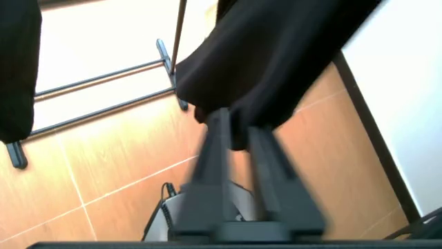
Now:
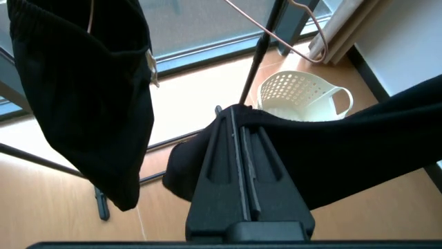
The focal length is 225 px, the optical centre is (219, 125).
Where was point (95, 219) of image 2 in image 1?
[7, 167]
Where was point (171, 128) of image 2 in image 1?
[102, 63]
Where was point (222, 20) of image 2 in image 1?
out of view
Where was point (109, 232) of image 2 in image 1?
[28, 182]
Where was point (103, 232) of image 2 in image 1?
[19, 181]
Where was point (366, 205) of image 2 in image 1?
[305, 144]
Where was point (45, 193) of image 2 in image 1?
out of view
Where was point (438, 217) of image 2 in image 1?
[360, 152]
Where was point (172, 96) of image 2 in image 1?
[102, 24]
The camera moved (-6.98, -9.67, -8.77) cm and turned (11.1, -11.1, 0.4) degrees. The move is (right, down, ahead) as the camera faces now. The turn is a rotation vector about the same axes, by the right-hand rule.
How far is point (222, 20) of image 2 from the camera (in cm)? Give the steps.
Match in image 1: out of view, so can't triangulate
Depth ≈ 130.3 cm
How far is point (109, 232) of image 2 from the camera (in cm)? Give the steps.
Match in image 1: (28, 182)
Lens distortion: small
With the camera's turn undone = (28, 182) rotated by (-11.1, 11.1, -0.4) degrees = (84, 221)
Shift in x = 84 − 109 = -25 px
Pixels from centre = 84 − 219 = -135 px
Depth = (focal length × move right − pixels from centre × move ahead) ÷ shift = (225 × (-6.98) − (-135) × (-8.77)) ÷ (-25) = (-1570.5 − 1183.95) ÷ (-25) = -2754.45 ÷ (-25) = 110.2 cm
